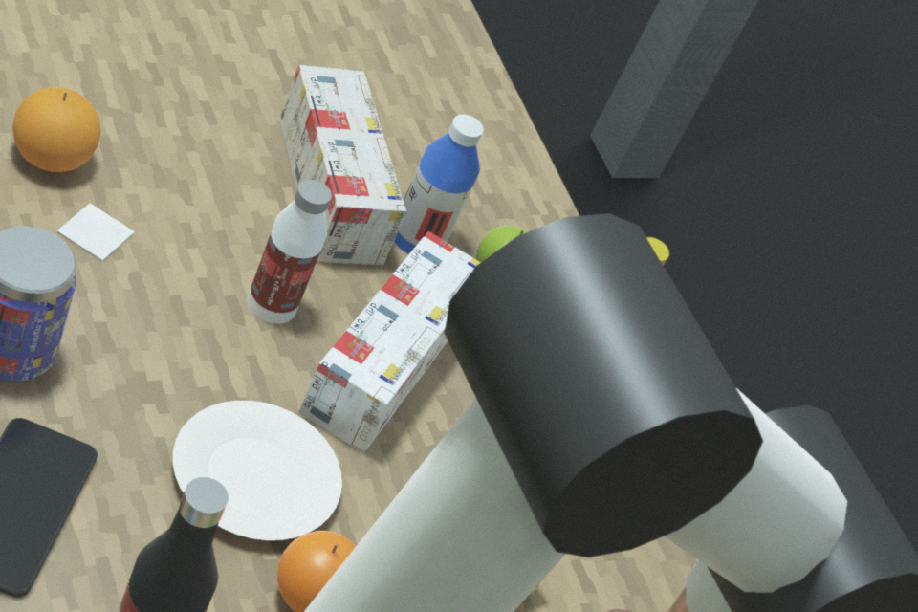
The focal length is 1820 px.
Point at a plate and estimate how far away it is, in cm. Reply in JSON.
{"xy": [261, 468], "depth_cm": 155.4}
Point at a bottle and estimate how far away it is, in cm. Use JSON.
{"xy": [181, 557], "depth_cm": 125.5}
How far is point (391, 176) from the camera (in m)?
1.750
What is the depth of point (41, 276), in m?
1.468
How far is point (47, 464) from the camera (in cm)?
147.9
